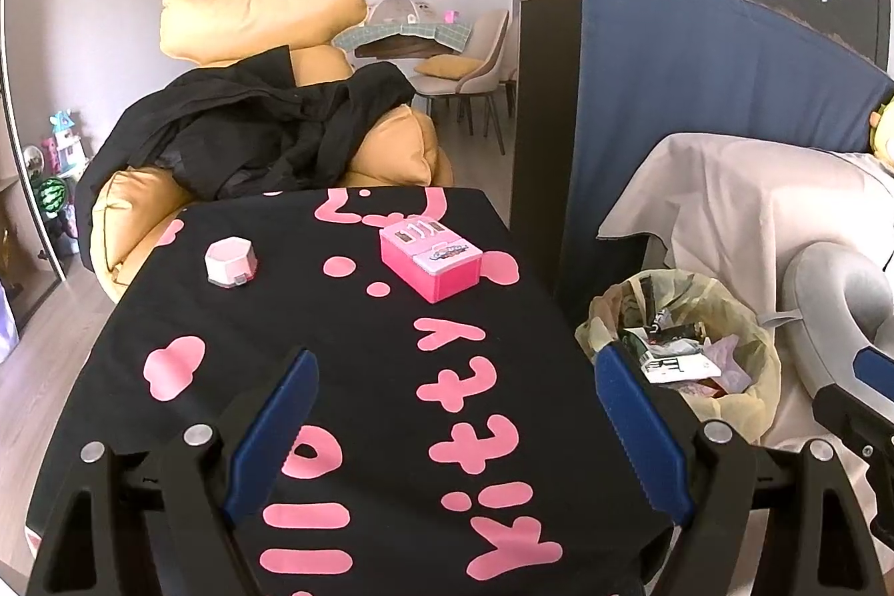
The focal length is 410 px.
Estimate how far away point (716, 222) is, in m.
0.457
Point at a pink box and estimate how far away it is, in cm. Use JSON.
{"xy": [423, 252], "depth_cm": 44.8}
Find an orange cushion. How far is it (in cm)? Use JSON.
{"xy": [305, 11], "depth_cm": 96.9}
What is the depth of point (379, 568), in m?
0.196
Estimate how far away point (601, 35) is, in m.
0.522
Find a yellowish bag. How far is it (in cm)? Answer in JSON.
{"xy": [701, 297], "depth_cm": 44.2}
